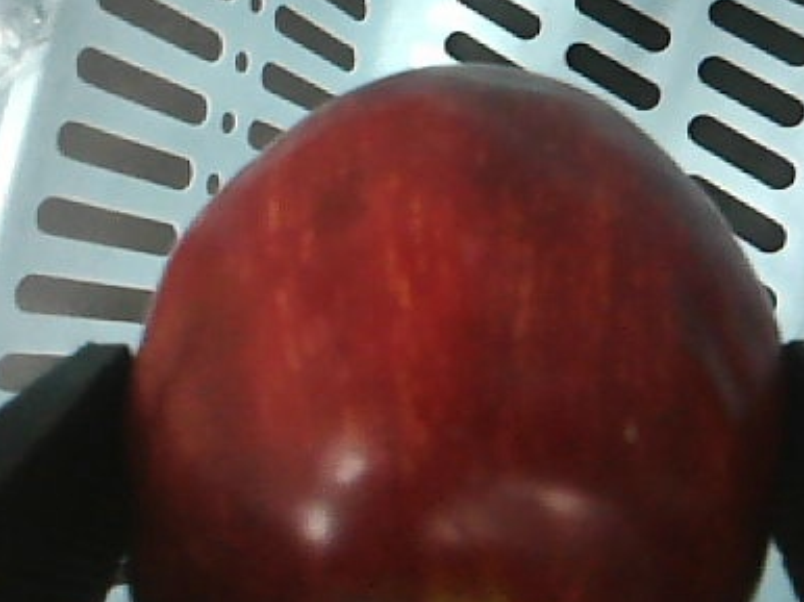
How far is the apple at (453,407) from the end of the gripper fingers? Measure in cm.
3 cm.

